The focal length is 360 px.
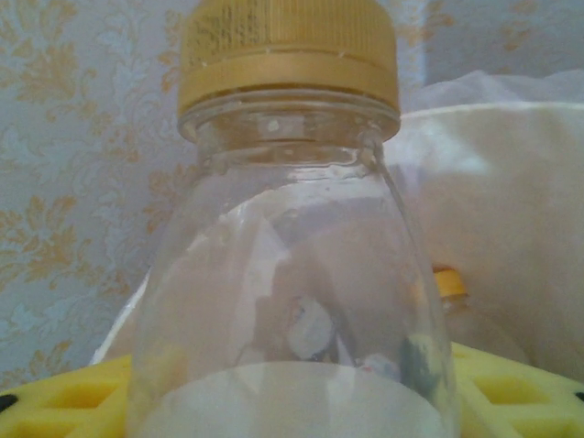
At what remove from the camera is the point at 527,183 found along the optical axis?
0.148m

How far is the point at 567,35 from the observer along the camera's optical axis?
0.232m

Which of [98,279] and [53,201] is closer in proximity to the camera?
[53,201]

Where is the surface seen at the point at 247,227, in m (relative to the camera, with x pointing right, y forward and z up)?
(-0.008, 0.064, -0.002)

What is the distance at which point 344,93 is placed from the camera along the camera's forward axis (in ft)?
0.210

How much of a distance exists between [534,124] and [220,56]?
11.7cm

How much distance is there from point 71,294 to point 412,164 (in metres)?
0.202

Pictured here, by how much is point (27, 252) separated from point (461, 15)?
311 millimetres

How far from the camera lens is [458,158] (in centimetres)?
14.7

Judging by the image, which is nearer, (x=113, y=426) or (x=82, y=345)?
(x=113, y=426)

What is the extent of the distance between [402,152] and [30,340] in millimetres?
220

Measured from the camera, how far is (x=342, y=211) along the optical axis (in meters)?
0.066

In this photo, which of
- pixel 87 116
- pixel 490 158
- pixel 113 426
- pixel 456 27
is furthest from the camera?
pixel 456 27

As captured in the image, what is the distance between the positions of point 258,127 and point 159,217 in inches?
7.95

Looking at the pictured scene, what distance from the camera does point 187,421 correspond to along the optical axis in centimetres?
5.4

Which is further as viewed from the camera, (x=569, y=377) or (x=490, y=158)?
(x=569, y=377)

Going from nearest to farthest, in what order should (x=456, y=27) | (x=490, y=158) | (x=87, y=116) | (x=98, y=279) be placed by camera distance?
1. (x=490, y=158)
2. (x=87, y=116)
3. (x=98, y=279)
4. (x=456, y=27)

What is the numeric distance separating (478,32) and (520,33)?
2.7 cm

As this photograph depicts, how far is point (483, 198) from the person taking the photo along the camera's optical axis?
16.4cm

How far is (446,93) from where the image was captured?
136 millimetres

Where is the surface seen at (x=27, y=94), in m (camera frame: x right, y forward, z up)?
(-0.117, 0.156, 0.055)

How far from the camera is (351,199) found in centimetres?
6.7

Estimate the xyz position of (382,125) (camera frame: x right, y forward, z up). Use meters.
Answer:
(0.018, 0.073, 0.019)
